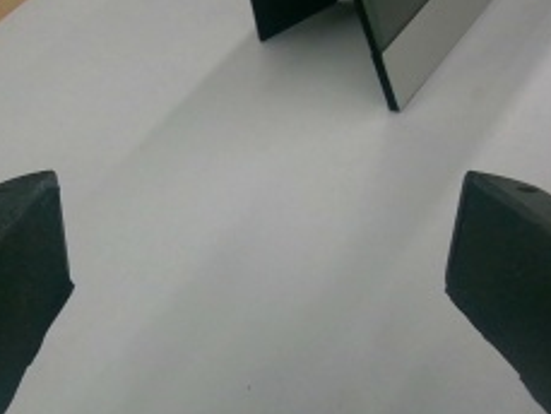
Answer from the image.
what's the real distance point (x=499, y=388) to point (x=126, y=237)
They're about 150 mm apart.
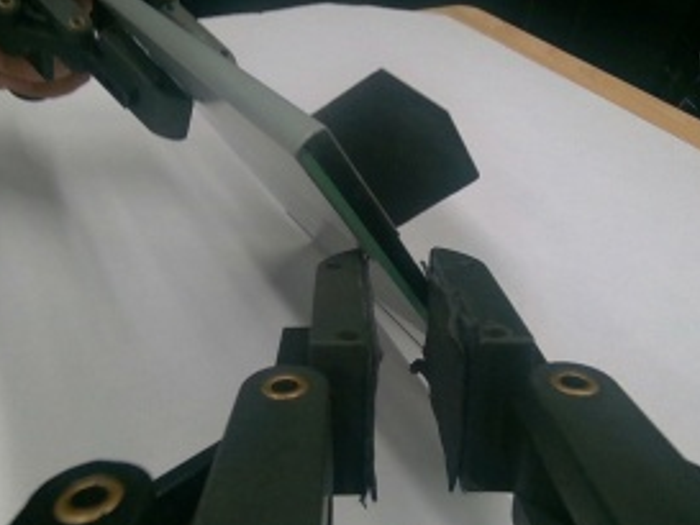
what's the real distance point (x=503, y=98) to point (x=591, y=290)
They're about 216 mm apart.
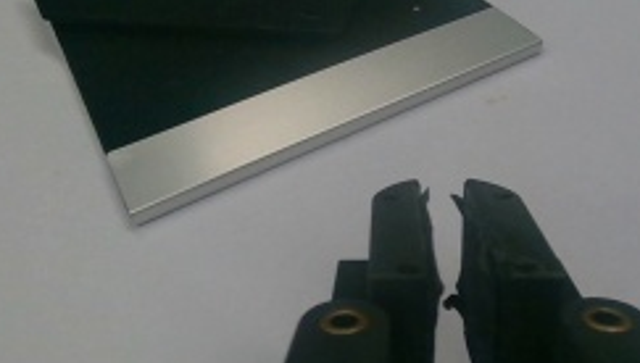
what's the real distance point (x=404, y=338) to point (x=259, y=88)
They're about 148 mm apart.
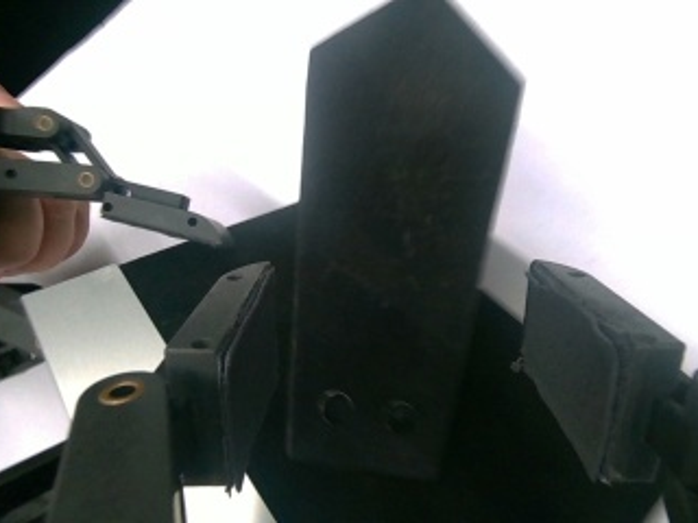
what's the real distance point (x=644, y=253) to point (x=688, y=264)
They're about 14 mm apart.
